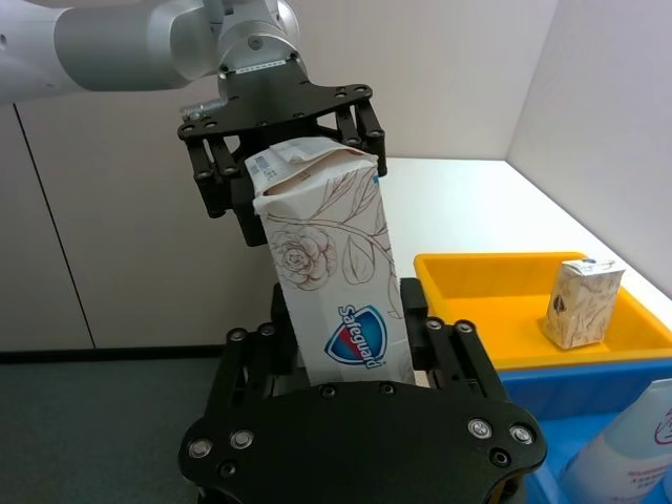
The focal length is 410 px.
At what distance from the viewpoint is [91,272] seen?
1.028 m

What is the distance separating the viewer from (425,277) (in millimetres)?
479

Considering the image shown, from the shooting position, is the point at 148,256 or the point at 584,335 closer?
the point at 584,335

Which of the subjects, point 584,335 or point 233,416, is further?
point 584,335

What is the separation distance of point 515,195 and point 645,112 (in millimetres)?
258

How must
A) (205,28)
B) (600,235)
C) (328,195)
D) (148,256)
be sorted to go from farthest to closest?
(148,256) > (600,235) > (205,28) > (328,195)

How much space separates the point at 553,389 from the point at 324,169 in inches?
13.64

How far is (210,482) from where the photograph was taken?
0.101 m

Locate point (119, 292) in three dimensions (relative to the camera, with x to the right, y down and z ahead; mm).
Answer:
(-571, 113, 1071)

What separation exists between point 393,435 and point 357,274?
0.152 feet

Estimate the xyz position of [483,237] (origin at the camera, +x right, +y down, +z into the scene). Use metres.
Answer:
(0.243, -0.019, 0.687)

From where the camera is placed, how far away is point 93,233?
0.965 m

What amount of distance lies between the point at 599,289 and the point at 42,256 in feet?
3.734

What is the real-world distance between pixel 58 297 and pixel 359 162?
1207 millimetres

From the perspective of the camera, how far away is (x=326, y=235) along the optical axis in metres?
0.121

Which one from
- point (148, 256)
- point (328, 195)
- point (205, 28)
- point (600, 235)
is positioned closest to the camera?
point (328, 195)

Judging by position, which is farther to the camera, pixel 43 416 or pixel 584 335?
pixel 43 416

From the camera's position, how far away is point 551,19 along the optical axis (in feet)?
2.583

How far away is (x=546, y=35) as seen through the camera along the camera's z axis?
0.804m

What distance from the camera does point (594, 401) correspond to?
15.27 inches

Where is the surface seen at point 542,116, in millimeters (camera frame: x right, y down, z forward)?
(417, -272, 834)

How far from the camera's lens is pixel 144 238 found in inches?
38.86

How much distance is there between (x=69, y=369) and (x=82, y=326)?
0.149 meters
